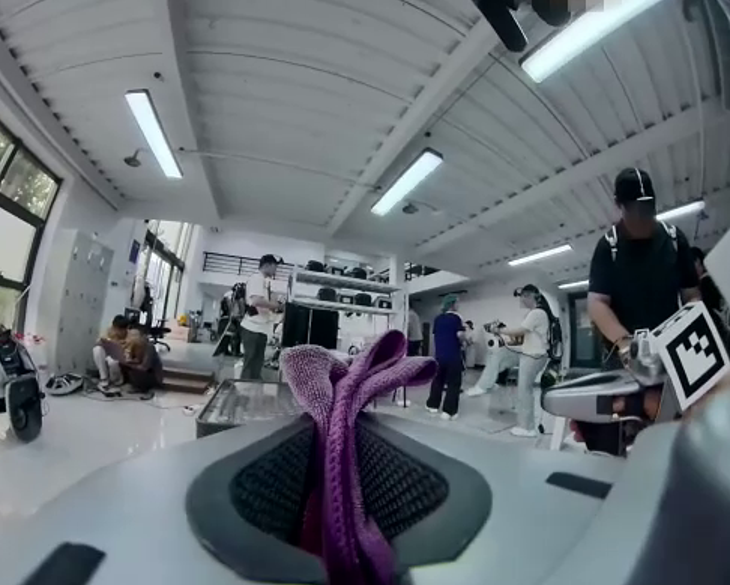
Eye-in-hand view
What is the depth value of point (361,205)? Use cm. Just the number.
333.2
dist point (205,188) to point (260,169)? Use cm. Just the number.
84.0
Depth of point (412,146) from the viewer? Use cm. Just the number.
217.9
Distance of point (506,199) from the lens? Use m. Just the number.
2.917
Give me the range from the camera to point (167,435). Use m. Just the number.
1.252
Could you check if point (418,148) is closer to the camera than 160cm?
no
